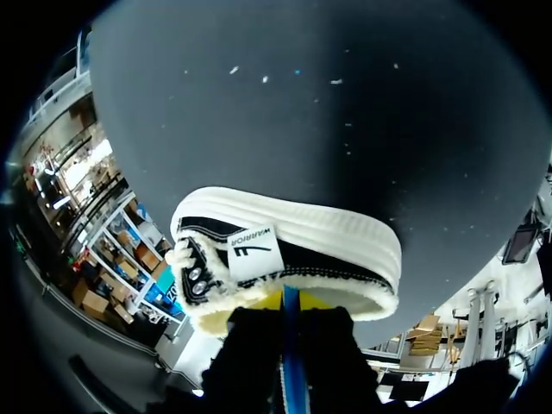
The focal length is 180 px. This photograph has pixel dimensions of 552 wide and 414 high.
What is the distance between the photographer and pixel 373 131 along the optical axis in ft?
0.251

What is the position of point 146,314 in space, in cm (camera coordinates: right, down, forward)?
(-275.7, 181.6, 235.6)

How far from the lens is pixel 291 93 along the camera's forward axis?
0.079 meters

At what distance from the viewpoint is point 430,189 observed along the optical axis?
8.0 cm

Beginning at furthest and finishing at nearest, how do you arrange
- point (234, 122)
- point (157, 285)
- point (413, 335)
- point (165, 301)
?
point (165, 301) → point (413, 335) → point (157, 285) → point (234, 122)

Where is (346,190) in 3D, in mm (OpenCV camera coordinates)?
(37, -19, 110)

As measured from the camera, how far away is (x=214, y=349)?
108.79 inches

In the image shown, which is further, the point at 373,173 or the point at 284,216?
the point at 284,216

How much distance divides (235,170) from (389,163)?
113 millimetres

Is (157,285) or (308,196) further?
(157,285)

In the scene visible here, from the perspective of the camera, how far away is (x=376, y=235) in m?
0.099

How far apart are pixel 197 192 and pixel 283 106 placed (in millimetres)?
125

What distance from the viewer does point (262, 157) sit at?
11.9cm

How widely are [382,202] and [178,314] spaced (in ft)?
14.044

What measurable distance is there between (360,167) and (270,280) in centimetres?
8.1

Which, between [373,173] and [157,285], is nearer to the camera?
[373,173]

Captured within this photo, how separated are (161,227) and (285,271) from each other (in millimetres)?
486

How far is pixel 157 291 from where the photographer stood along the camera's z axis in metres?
2.412

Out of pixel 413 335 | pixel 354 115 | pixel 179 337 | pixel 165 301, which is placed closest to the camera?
pixel 354 115

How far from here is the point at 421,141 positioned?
0.218ft

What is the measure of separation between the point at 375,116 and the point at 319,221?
0.071 m

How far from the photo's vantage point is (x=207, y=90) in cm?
9.3

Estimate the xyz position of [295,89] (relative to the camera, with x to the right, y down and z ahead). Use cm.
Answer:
(0.4, -6.9, 7.7)
